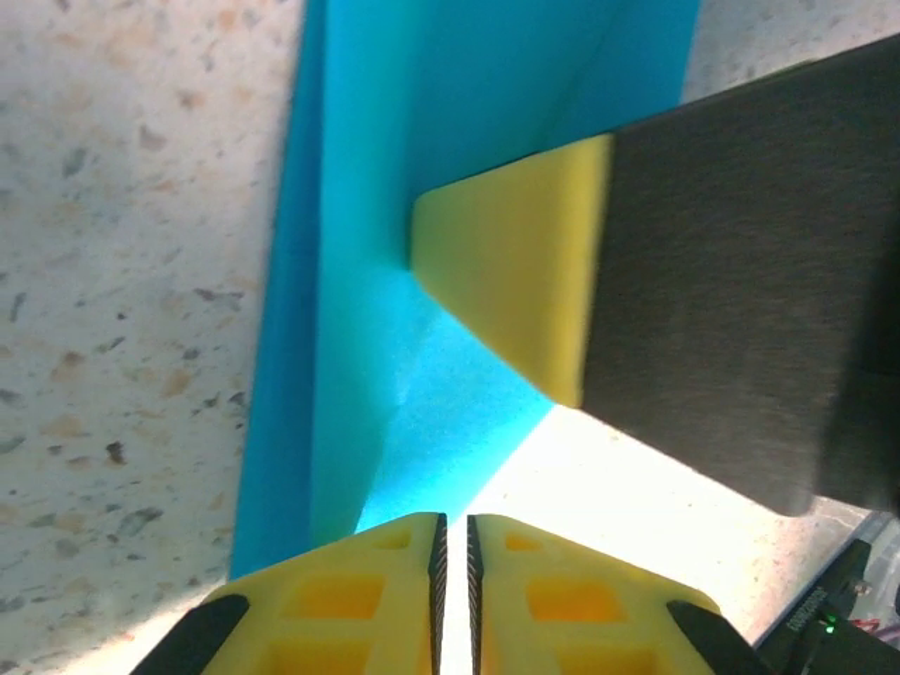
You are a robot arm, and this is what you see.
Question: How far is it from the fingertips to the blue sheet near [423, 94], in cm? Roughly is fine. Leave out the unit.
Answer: 7

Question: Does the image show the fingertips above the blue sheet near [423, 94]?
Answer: no

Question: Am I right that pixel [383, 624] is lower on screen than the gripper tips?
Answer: yes

